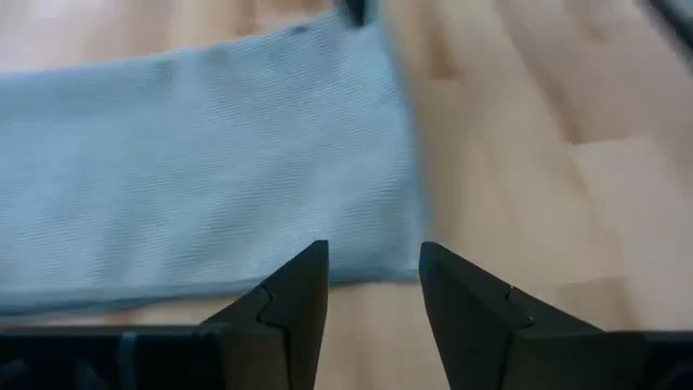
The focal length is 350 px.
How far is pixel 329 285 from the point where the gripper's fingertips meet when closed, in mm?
50

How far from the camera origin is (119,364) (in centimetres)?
3.4

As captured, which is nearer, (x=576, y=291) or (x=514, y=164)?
(x=576, y=291)

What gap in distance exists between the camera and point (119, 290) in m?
0.152

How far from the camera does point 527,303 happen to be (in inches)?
2.62

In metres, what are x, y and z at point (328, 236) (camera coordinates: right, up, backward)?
(-0.009, -0.018, -0.162)

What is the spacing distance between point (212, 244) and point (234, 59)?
12.1cm

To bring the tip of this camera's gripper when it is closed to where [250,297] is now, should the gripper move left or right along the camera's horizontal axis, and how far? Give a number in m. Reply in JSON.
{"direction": "left", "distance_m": 0.029}

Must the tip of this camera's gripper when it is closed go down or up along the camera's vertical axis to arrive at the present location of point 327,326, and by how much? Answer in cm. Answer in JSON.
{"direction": "down", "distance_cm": 3.4}

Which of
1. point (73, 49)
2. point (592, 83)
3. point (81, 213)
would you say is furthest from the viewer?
point (73, 49)

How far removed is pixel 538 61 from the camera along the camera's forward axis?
8.25 inches

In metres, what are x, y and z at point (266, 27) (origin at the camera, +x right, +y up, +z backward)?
(-0.054, 0.112, -0.229)

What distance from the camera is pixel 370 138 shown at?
187mm

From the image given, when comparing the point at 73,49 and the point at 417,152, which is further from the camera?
the point at 73,49

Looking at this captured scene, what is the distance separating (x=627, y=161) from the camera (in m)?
0.177

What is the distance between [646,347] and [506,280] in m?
0.123

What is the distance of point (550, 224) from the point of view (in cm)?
16.2

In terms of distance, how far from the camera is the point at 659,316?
143mm

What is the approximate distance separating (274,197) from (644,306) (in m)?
0.169

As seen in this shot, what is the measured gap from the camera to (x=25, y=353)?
3.3 centimetres

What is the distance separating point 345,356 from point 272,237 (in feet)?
0.201

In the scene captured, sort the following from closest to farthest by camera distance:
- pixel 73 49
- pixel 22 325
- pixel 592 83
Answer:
pixel 22 325 < pixel 592 83 < pixel 73 49

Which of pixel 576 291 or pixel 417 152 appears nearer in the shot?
pixel 576 291

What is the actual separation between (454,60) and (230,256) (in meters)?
0.170

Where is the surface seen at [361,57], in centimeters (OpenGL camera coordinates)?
(0.7, 8.6, -21.4)

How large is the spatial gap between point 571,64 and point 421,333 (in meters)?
0.182

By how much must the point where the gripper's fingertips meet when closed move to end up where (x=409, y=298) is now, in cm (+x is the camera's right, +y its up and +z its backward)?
(1.6, -2.3, -3.9)
